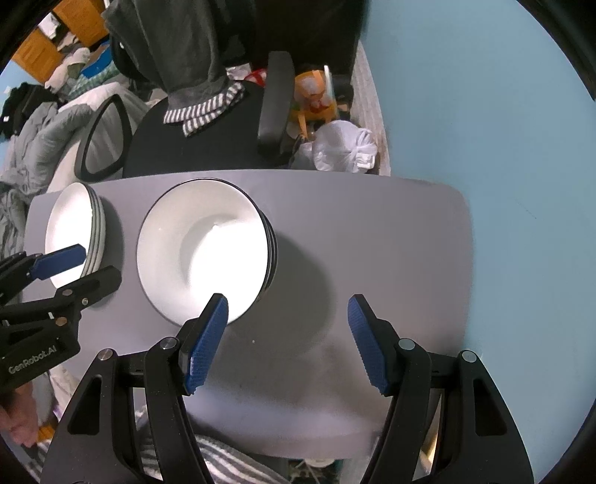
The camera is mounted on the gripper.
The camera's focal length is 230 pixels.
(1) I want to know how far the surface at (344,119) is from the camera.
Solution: about 86.0 centimetres
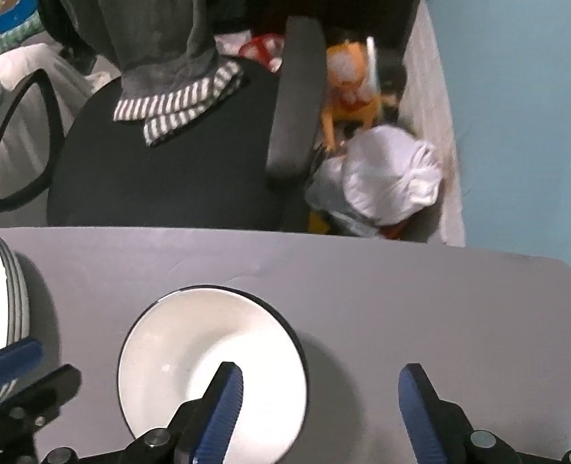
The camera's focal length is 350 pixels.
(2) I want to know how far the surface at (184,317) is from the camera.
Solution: about 19.4 centimetres
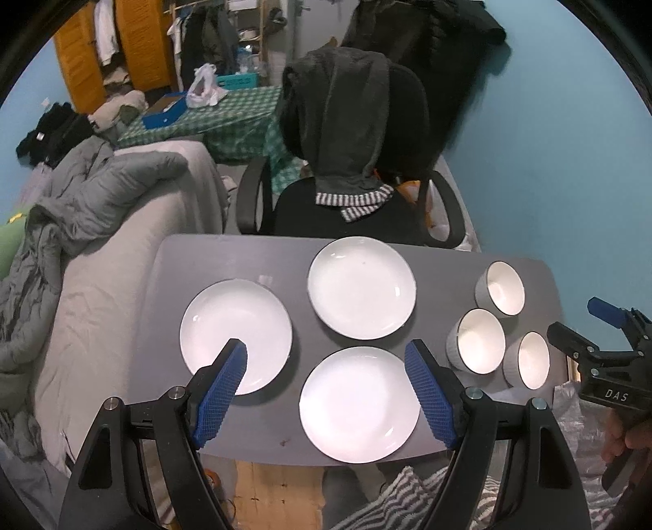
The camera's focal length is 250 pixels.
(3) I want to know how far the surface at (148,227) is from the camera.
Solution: about 66.6 centimetres
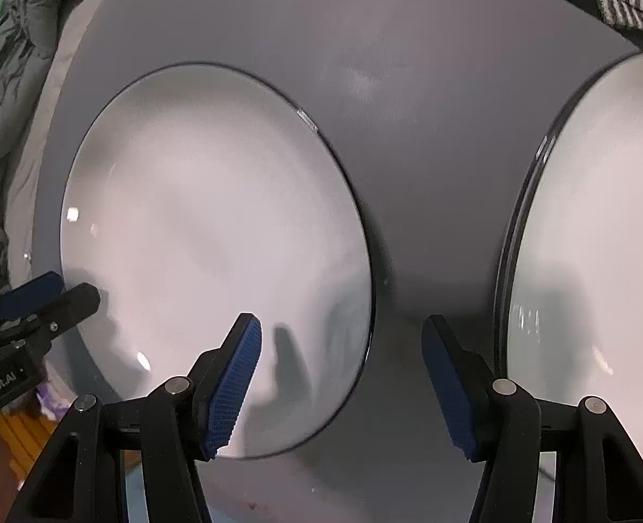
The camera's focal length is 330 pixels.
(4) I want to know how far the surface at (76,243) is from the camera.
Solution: about 16.1 centimetres
